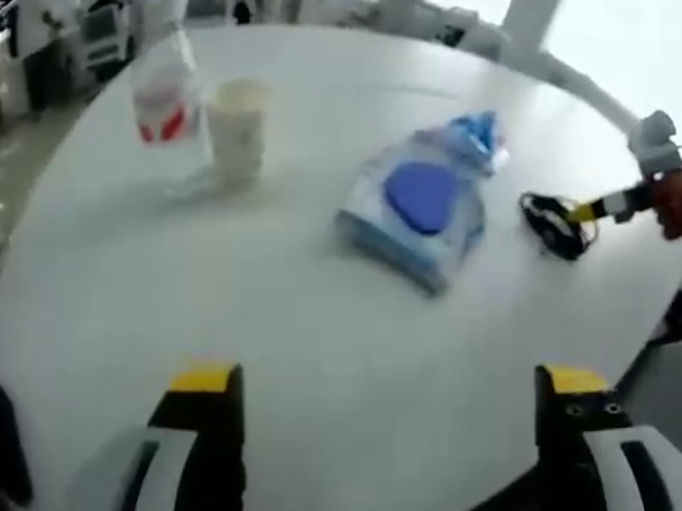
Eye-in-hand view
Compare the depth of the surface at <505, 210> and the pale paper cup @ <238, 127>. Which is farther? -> surface at <505, 210>
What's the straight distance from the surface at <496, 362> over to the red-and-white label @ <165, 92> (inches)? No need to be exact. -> 12
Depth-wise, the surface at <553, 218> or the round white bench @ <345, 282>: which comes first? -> round white bench @ <345, 282>
